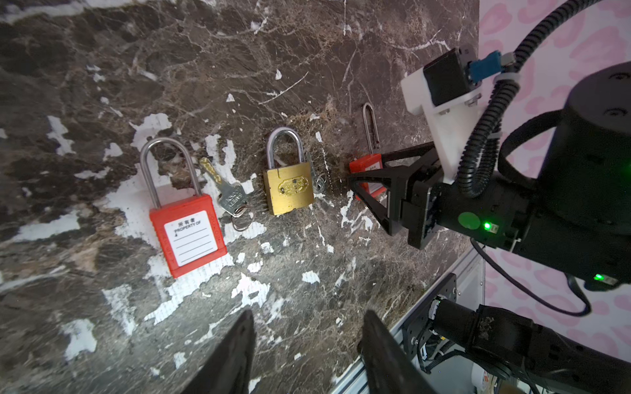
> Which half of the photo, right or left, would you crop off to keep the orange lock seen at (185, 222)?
right
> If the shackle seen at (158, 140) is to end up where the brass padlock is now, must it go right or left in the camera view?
right
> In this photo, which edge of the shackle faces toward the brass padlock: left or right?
right
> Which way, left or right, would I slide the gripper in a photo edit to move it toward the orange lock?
left
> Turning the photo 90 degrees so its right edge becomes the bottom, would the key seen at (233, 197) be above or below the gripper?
above
